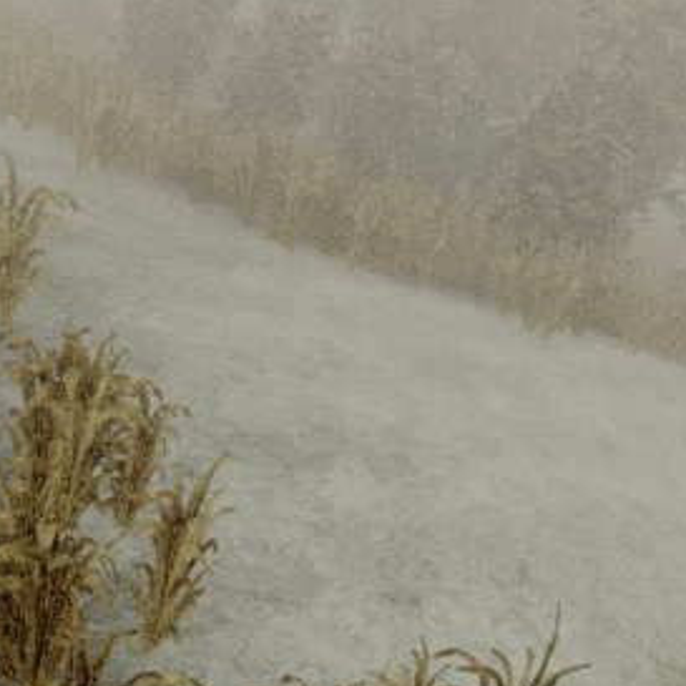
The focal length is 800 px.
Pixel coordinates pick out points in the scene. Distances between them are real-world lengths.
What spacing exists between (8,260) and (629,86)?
1438cm

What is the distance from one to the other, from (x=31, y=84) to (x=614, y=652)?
17785 mm

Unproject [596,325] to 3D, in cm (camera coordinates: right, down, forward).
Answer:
(643, -33, 2048)

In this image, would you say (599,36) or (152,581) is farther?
(599,36)

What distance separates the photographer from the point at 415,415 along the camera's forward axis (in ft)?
37.1

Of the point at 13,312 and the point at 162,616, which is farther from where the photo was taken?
the point at 13,312

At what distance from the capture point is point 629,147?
19303 mm

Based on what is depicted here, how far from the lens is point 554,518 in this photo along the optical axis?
964cm

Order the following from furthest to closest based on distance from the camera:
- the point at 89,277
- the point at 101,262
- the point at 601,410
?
the point at 601,410 → the point at 101,262 → the point at 89,277

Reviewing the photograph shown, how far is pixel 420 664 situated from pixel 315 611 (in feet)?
7.84

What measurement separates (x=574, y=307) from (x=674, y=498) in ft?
24.5

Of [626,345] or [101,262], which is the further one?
[626,345]

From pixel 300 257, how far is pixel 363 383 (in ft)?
19.9

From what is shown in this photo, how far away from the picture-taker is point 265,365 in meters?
11.2

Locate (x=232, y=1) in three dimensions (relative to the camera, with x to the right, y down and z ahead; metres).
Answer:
(-2.99, -9.15, 24.72)

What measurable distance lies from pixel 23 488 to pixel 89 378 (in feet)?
3.59

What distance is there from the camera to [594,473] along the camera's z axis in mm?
11478

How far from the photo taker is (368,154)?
2365cm

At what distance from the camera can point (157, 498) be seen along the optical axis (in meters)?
4.85

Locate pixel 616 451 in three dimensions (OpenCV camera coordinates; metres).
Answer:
(4.43, 1.78, 12.70)

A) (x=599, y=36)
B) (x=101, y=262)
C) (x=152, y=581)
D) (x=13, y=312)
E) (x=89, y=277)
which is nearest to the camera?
(x=152, y=581)

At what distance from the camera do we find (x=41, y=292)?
11116 millimetres

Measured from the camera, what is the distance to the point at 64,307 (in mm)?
10886
